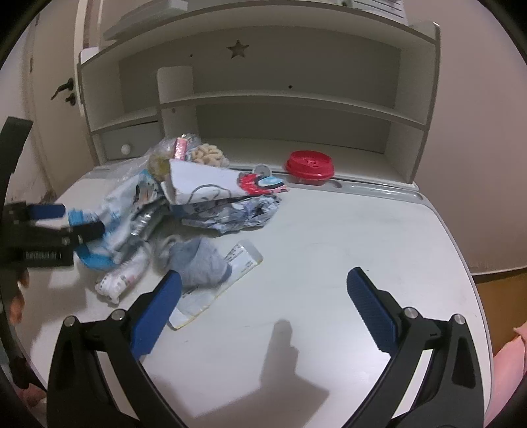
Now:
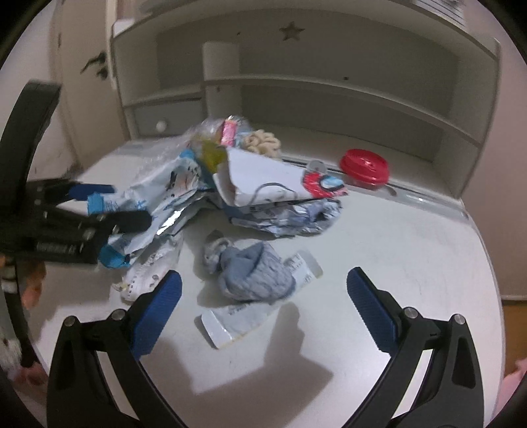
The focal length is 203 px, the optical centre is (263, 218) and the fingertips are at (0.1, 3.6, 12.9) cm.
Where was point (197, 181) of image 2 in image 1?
[156, 195]
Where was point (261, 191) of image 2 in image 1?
[198, 191]
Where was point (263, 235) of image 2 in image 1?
[211, 232]
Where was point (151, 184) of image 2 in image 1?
[122, 196]
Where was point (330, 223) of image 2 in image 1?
[268, 216]
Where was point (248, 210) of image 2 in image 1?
[193, 211]
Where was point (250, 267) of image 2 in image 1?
[190, 257]
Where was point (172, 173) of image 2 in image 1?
[137, 187]
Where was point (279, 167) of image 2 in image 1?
[216, 172]
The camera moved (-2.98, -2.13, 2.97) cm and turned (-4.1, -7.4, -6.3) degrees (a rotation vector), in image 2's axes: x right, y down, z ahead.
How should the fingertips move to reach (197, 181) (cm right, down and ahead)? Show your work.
In image 1: (156, 195)
Lens distortion: too large to triangulate
Estimated depth ≈ 17.0 cm
Right of the camera ≈ -5.8 cm
Down from the camera ≈ -3.3 cm
Offset = (right, down, depth) − fingertips = (-5.8, -3.3, 17.0) − (0.1, 3.6, 12.9) = (-5.9, -6.9, 4.1) cm
If I closed now, would that point be between the fingertips? no
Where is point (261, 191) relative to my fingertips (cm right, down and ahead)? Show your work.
In image 1: (198, 191)
Lens distortion: too large to triangulate
Estimated depth ≈ 14.3 cm
Right of the camera = (x − centre x) × depth ÷ focal length = (261 − 263) × 14.3 ÷ 203 = -0.1 cm
Down from the camera = (y − centre y) × depth ÷ focal length = (191 − 218) × 14.3 ÷ 203 = -1.9 cm
Offset = (right, down, depth) − fingertips = (-0.1, -1.9, 14.3) − (0.1, 3.6, 12.9) = (-0.2, -5.5, 1.4) cm
If I closed now, would that point be between the fingertips? no
